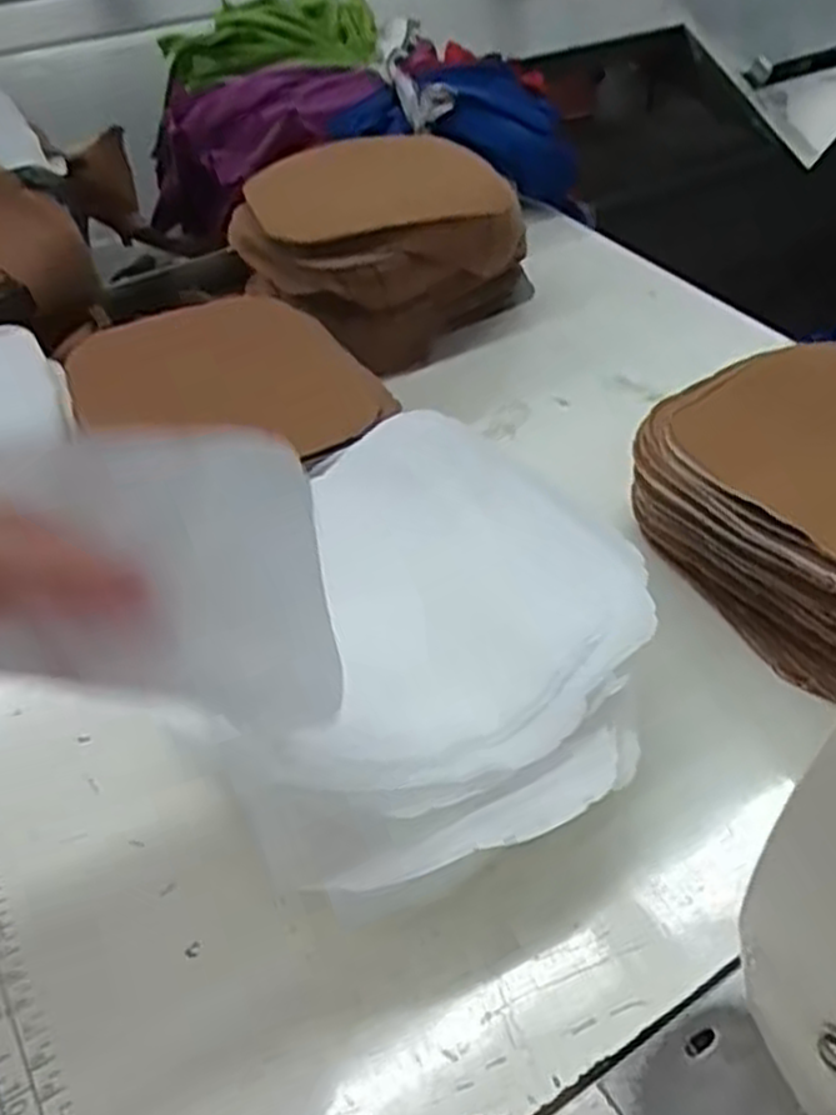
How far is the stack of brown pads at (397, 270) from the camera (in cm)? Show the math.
Edges: (228, 243), (527, 245)
Real span ≈ 18.1 cm
Span in the image = √((527 − 228)² + (245 − 243)²) = 299 px
Focal length ≈ 950 px
Distance = focal length × real span / span in the image = 950 × 18.1 / 299 = 57.5 cm
